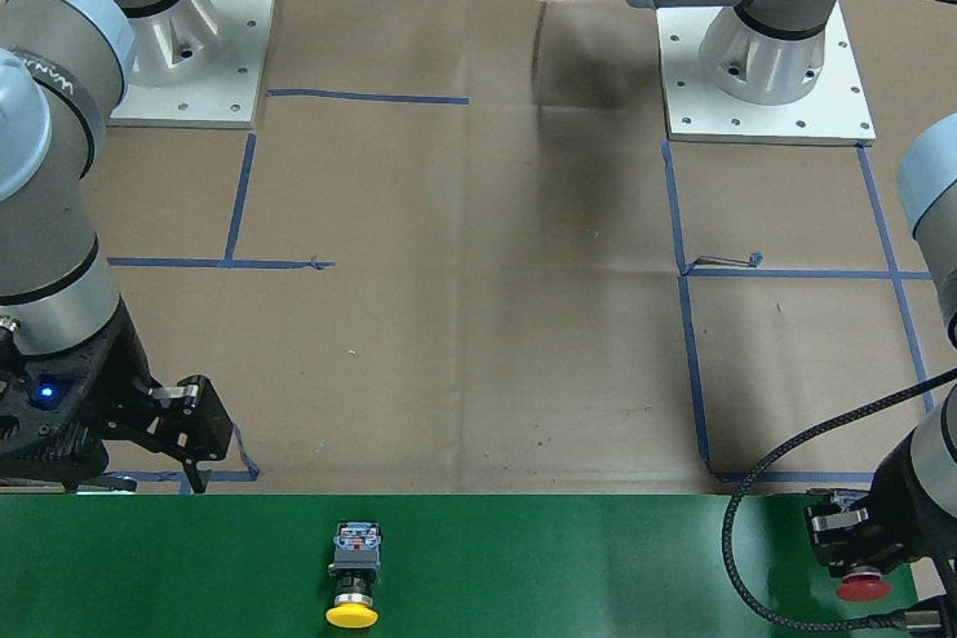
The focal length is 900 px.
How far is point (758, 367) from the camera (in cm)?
93.3
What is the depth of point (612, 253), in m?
0.99
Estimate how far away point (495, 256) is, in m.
0.98
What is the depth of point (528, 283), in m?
0.96
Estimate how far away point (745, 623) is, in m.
0.73
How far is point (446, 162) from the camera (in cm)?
104.4
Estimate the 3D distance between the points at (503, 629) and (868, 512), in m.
0.31
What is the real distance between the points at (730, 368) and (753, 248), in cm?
15.5
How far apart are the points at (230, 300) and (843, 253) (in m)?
0.67
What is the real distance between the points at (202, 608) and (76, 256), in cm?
35.2
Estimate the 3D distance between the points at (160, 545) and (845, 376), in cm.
67.3
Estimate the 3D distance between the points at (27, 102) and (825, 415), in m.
0.75
